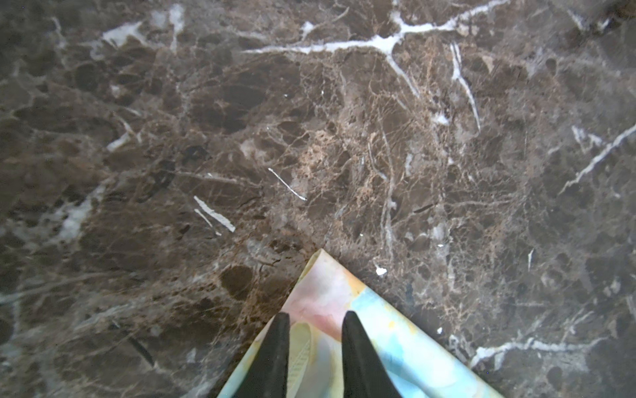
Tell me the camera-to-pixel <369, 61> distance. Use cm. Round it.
16

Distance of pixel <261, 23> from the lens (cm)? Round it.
14

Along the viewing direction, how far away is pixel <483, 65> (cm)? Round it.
19

